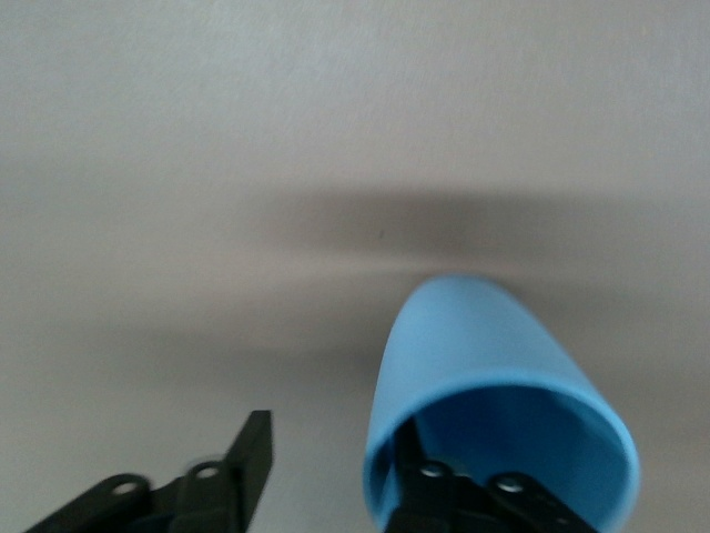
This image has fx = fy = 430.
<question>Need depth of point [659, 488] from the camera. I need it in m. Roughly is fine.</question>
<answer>0.27 m</answer>
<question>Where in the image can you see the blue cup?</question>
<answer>[499, 379]</answer>
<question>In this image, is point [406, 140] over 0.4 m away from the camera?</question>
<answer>nope</answer>
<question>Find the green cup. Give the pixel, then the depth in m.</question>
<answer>not in the image</answer>
